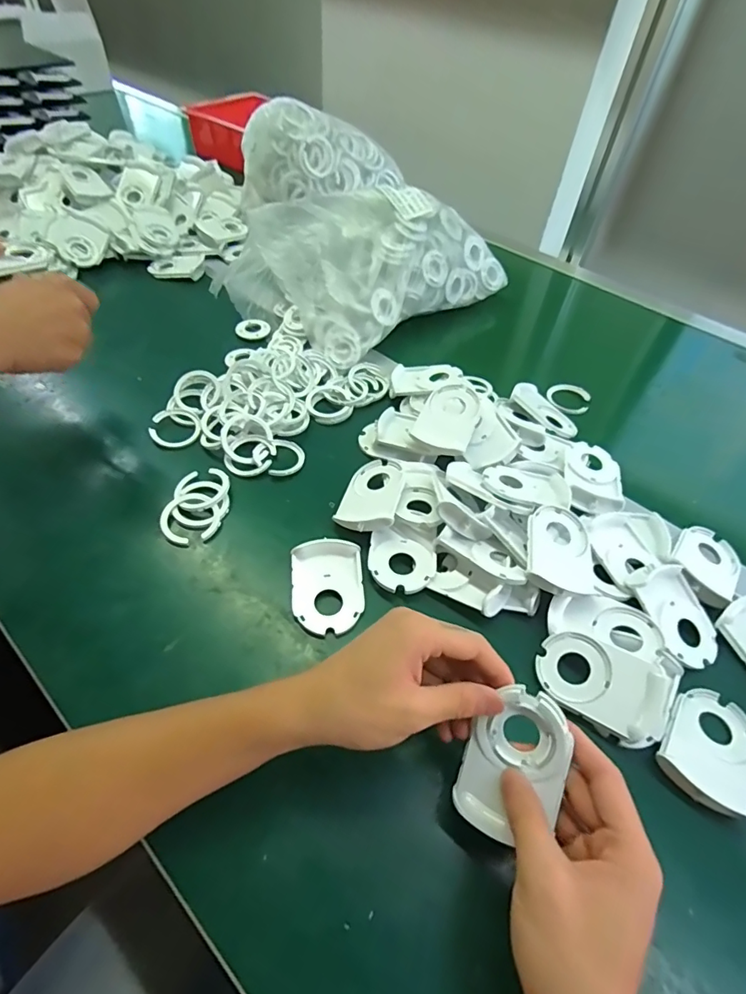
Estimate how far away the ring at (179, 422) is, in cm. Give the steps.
Opposite edges: (148, 429), (201, 429)
Real span ≈ 5.6 cm
Apparent span = 201 − 148 = 53 px
Focal length ≈ 490 px
Depth = focal length × real span / apparent span = 490 × 5.6 / 53 = 51.8 cm
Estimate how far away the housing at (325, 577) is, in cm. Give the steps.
Opposite edges: (325, 538), (325, 636)
Real span ≈ 8.1 cm
Apparent span = 636 − 538 = 98 px
Depth = focal length × real span / apparent span = 490 × 8.1 / 98 = 40.5 cm
